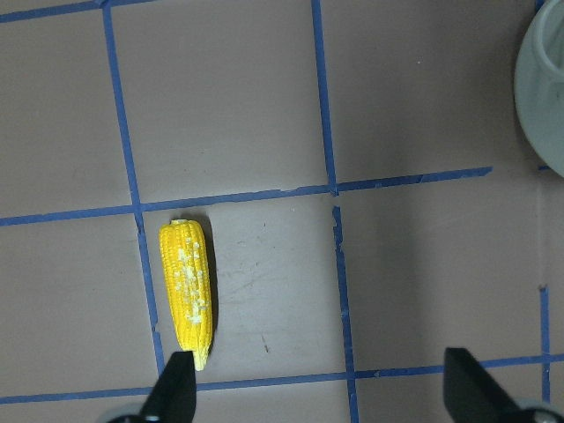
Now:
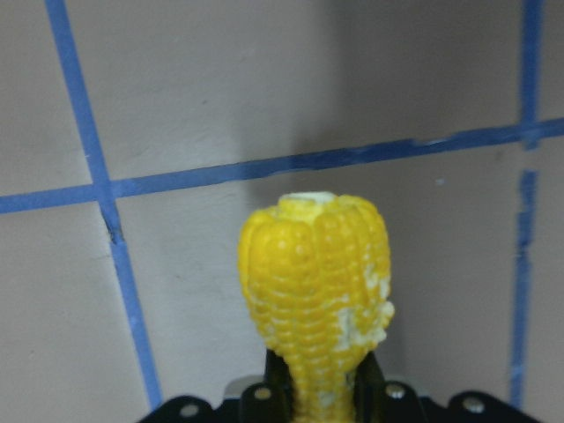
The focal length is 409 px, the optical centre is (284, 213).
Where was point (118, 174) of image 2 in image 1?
[144, 200]
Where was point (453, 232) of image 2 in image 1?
[302, 235]
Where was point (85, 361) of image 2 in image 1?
[119, 296]
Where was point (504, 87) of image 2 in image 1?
[320, 167]
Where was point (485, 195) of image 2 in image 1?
[316, 217]
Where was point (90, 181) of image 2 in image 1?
[131, 203]
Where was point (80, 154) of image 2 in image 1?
[128, 191]
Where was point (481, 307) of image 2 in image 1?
[320, 275]
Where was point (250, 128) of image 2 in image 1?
[205, 182]
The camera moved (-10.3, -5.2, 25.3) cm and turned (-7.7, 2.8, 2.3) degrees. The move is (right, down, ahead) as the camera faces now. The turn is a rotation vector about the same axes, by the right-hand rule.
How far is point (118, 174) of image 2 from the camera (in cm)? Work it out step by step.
Same point in image 1: (144, 200)
Lens distortion: small
Without the rotation = (144, 200) rotated by (7.7, -2.8, -2.3) degrees = (118, 150)
Disparity in y = 150 - 174 = -24 px
Pixels from centre = 150 - 213 = -63 px
Depth = (focal length * move down - pixels from centre * move ahead) / disparity = (409 * (-5.2) - (-63) * 25.3) / (-24) = (-2126.8 - (-1593.9)) / (-24) = -532.9 / (-24) = 22.2 cm
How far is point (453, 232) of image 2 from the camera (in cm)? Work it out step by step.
Same point in image 1: (302, 235)
Lens distortion: small
Without the rotation = (302, 235) rotated by (7.7, -2.8, -2.3) degrees = (282, 180)
Disparity in x = 282 - 453 = -171 px
Pixels from centre = 282 - 284 = -2 px
Depth = (focal length * move right - pixels from centre * move ahead) / disparity = (409 * (-10.3) - (-2) * 25.3) / (-171) = (-4212.7 - (-50.6)) / (-171) = -4162.1 / (-171) = 24.3 cm
